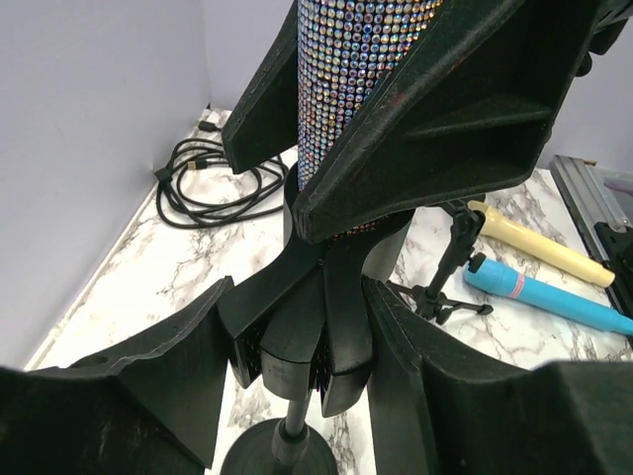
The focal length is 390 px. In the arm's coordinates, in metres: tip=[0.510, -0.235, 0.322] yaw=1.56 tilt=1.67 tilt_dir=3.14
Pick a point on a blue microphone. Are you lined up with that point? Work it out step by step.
Blue microphone: at (491, 276)
Going straight down, the gripper lands at: (302, 291)
Gap right in the image ≈ 0.262 m
Gap up in the image ≈ 0.244 m
Image right, in the arm's axes = (cos(yaw), sin(yaw)) = (cos(1.56), sin(1.56)) = (0.011, 1.000)
Image up, in the arm's axes = (-sin(yaw), cos(yaw)) = (-1.000, 0.011)
Move = gap right × image right + gap up × image up = 0.262 × (0.011, 1.000) + 0.244 × (-1.000, 0.011) = (-0.241, 0.265) m
Target = tip + move = (0.510, -0.235) + (-0.241, 0.265) = (0.269, 0.030) m
Length of the move = √((-0.241)² + 0.265²) = 0.358 m
Lined up (within 0.02 m)? 0.358 ≥ 0.02, so no
